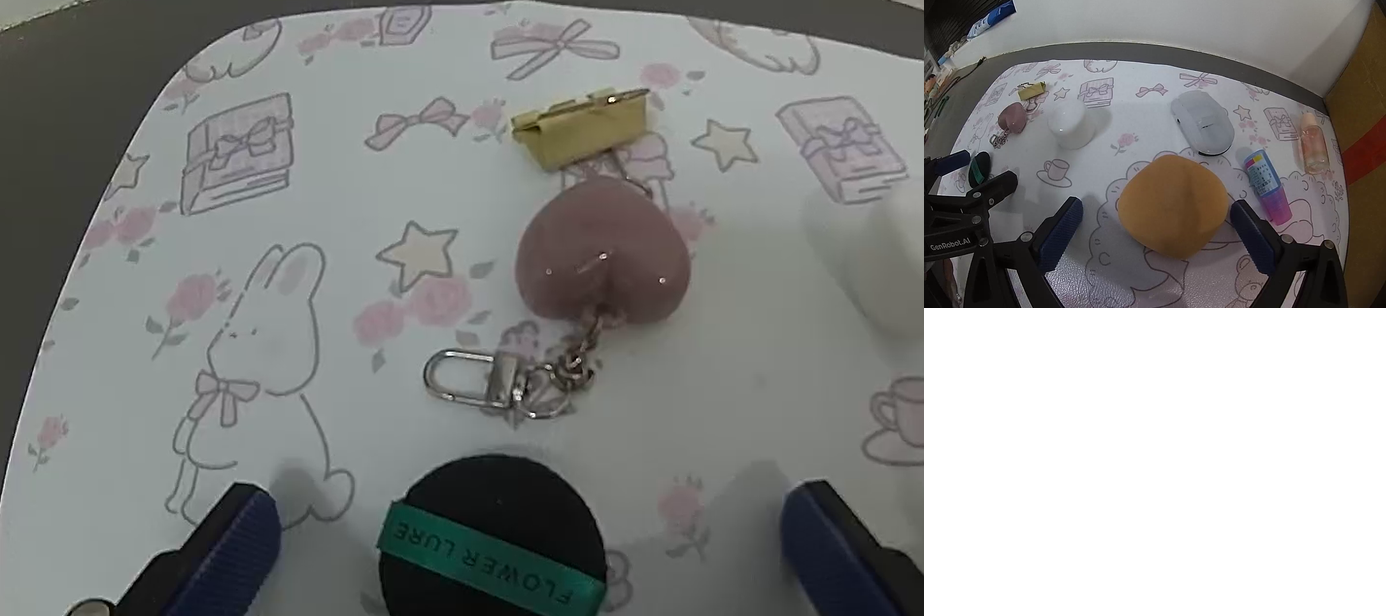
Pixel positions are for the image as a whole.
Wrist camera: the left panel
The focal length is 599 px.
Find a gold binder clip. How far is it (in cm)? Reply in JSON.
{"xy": [584, 125], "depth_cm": 14.1}
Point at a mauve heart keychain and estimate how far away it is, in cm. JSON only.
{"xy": [601, 260], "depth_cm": 11.5}
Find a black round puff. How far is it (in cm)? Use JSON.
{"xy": [491, 562], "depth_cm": 9.2}
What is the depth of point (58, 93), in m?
0.176
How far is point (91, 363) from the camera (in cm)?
12.2
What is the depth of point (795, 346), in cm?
12.6
